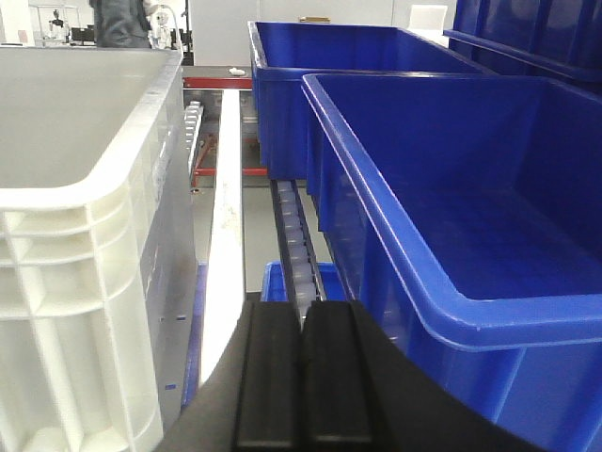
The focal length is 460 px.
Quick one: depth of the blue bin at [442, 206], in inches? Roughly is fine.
25

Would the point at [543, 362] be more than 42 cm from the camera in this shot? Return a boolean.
false

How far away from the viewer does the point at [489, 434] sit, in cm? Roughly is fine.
7

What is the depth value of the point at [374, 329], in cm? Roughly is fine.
10

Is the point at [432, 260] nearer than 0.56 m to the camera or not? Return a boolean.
true

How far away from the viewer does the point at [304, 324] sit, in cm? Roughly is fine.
10

